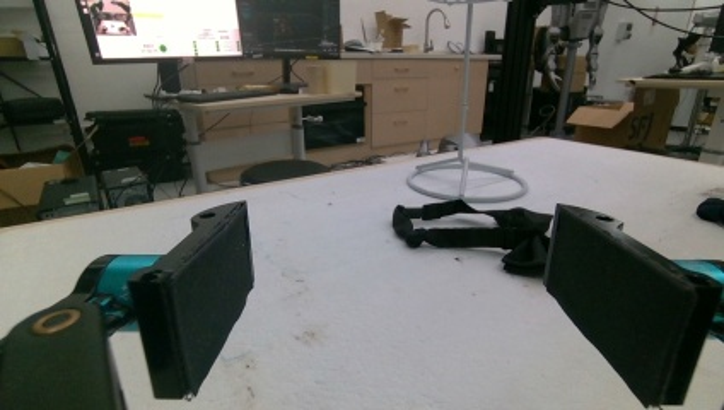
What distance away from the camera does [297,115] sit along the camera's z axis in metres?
2.010

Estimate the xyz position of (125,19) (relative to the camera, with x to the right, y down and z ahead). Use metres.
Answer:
(-0.860, -0.674, 1.334)

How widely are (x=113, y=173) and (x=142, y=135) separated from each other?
2.927 ft

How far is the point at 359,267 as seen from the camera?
0.263 meters

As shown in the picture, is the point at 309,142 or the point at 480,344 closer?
the point at 480,344

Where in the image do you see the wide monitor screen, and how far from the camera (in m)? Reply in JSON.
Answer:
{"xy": [157, 28], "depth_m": 1.414}

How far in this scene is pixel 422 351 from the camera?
0.186 meters

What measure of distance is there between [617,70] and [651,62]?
0.989ft

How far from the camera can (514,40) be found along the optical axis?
4.448ft

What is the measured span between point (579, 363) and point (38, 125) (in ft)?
9.859

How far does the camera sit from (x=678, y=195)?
0.397m

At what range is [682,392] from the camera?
0.062 meters

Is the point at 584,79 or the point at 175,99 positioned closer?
the point at 175,99

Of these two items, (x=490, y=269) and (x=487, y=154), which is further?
(x=487, y=154)

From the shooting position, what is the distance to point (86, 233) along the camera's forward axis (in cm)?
32.0

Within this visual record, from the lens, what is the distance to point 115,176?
5.079 feet

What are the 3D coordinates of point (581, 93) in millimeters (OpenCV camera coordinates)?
(2023, -1036, 3402)

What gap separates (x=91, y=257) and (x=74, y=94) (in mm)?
2840
